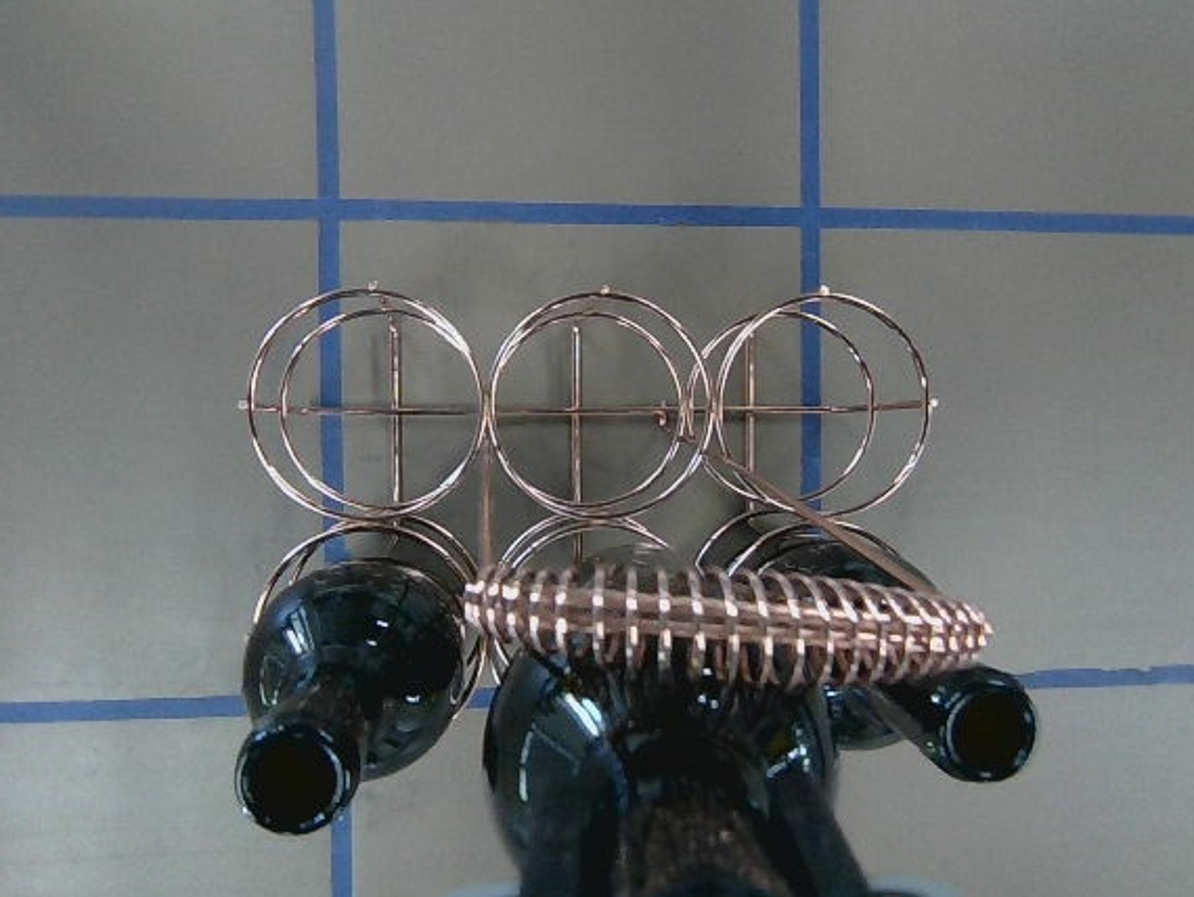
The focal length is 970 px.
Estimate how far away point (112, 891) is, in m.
0.466
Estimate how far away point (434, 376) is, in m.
0.469
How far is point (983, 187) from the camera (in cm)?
49.3
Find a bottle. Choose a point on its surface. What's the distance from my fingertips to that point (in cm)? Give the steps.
Where the fingertips would meet: at (677, 837), depth ≈ 16.0 cm
Bottle: at (355, 652), depth ≈ 29.3 cm
Forward = object depth - fingertip depth = 29.3 - 16.0 = 13.3 cm
Right of the fingertips ≈ -8.8 cm
Down from the fingertips ≈ -0.6 cm
Total distance = √(forward² + right² + down²) = √(13.3² + (-8.8)² + (-0.6)²) = 16.0 cm
